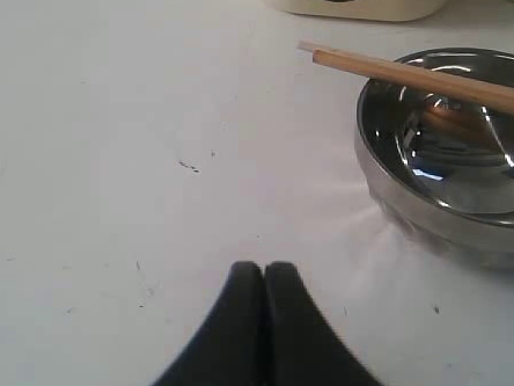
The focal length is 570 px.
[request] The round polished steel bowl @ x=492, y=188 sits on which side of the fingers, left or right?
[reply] Right.
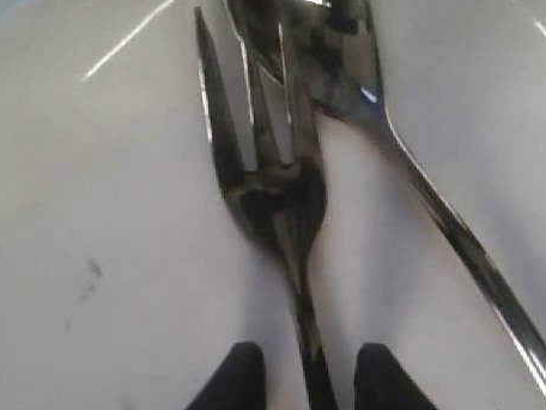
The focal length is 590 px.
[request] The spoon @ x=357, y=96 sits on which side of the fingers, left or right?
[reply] Right.
